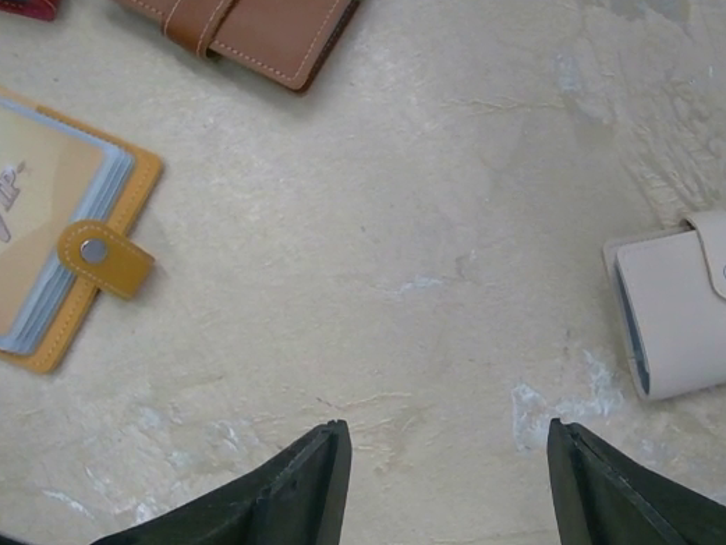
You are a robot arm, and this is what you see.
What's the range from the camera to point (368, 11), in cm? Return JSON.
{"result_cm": 30.5}

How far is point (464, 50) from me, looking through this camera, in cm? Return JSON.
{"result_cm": 30.3}

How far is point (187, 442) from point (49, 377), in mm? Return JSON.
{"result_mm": 63}

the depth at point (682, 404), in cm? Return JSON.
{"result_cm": 27.2}

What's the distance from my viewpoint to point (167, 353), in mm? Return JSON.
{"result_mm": 274}

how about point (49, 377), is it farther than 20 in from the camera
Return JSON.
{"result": false}

